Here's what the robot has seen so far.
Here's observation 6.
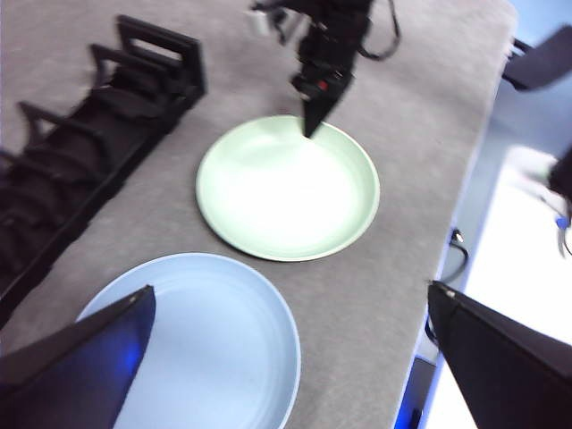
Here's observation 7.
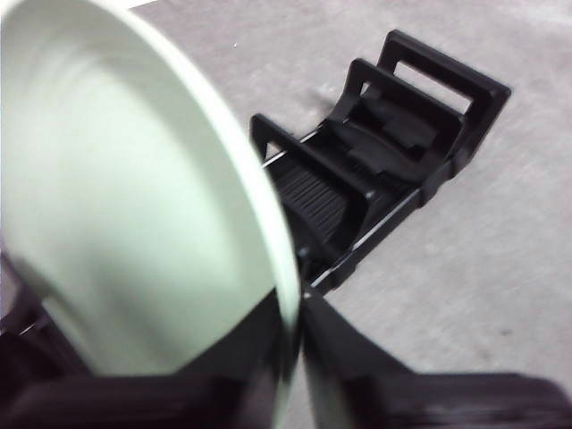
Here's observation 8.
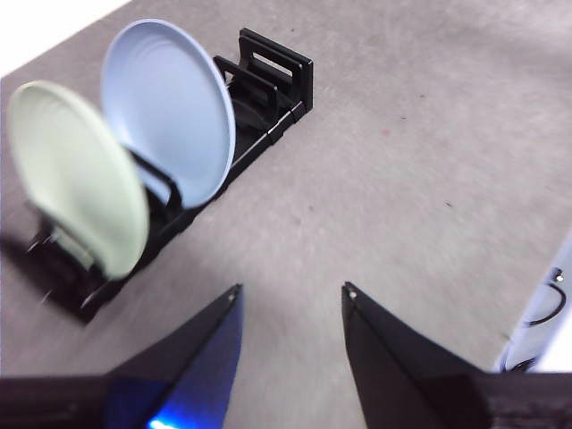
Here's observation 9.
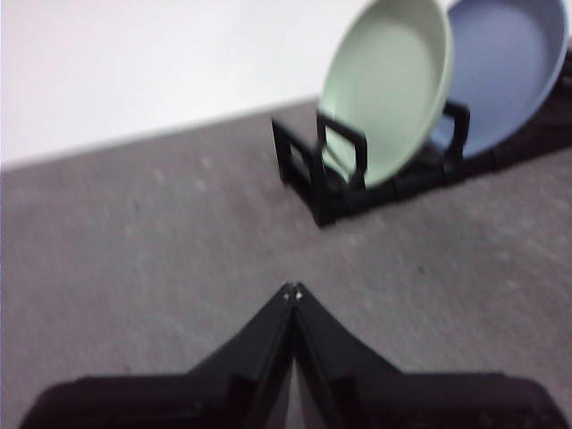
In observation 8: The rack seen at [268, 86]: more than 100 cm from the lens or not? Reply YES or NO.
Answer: NO
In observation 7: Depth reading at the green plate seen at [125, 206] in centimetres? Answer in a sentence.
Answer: The distance from the camera to the green plate seen at [125, 206] is 16.6 cm.
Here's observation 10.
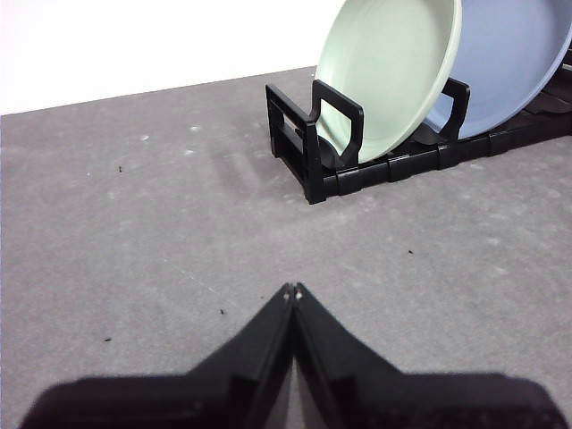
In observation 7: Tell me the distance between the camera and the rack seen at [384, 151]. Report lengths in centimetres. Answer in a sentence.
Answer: The camera is separated from the rack seen at [384, 151] by 35.3 cm.
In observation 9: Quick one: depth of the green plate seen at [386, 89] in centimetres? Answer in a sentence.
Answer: The estimated depth of the green plate seen at [386, 89] from the camera is 40.8 cm.
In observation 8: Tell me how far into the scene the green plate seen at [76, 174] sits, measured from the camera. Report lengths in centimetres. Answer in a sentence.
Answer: From where the picture was taken, the green plate seen at [76, 174] is about 41.8 cm away.
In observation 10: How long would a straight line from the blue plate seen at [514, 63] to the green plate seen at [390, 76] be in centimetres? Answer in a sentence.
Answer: From the blue plate seen at [514, 63] to the green plate seen at [390, 76] it is 11.8 cm.
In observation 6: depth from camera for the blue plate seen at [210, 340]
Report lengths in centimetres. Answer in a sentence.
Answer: The z-distance from the camera to the blue plate seen at [210, 340] is 37.2 cm.
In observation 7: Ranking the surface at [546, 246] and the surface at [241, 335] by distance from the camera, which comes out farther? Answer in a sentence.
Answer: Of the surface at [546, 246] and the surface at [241, 335], the one with the larger depth is the surface at [546, 246].
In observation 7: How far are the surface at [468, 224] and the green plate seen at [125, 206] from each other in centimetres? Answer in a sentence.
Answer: The direct distance between the surface at [468, 224] and the green plate seen at [125, 206] works out to 27.4 cm.
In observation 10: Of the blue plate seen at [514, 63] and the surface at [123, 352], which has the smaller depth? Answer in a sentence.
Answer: Depth-wise, of the blue plate seen at [514, 63] and the surface at [123, 352], the nearer is the surface at [123, 352].
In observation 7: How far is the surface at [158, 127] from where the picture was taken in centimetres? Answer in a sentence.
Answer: Along the camera's viewing axis, the surface at [158, 127] is 14.7 cm out.
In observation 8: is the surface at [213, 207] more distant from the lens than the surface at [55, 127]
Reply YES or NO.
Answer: YES
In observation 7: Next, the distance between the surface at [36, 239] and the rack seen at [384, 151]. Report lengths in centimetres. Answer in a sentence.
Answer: From the surface at [36, 239] to the rack seen at [384, 151] it is 26.5 cm.
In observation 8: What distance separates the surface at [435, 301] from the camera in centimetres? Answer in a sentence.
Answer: The estimated depth of the surface at [435, 301] from the camera is 42.5 cm.
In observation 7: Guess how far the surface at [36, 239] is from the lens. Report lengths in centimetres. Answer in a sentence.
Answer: The image puts the surface at [36, 239] at a depth of 20.0 cm.
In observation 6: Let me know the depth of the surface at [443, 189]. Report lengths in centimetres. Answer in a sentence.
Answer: Seen from the camera, the surface at [443, 189] lies at a depth of 48.8 cm.
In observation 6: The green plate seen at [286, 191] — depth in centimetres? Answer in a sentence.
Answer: The estimated depth of the green plate seen at [286, 191] from the camera is 47.0 cm.
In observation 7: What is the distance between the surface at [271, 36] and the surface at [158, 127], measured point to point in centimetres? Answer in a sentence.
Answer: The straight-line distance between the surface at [271, 36] and the surface at [158, 127] is 39.7 cm.
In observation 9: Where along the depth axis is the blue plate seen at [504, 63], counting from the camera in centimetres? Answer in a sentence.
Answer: The blue plate seen at [504, 63] has a depth from the camera of 40.3 cm.
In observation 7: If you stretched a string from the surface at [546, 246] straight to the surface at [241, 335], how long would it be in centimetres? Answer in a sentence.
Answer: The 3D distance between the surface at [546, 246] and the surface at [241, 335] comes to 31.7 cm.
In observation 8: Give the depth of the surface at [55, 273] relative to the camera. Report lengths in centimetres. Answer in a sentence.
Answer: The camera is separated from the surface at [55, 273] by 42.6 cm.
